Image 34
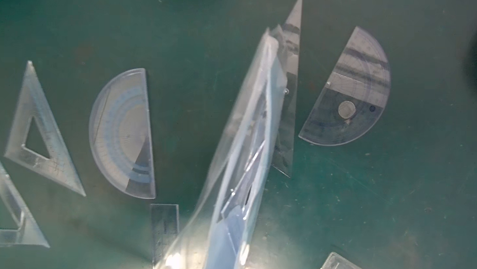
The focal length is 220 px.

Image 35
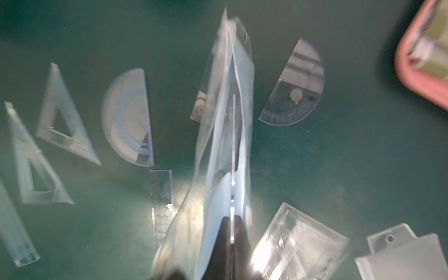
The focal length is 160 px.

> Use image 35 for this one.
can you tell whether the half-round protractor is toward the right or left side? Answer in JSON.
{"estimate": "left"}
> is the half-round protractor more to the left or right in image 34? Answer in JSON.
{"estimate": "right"}
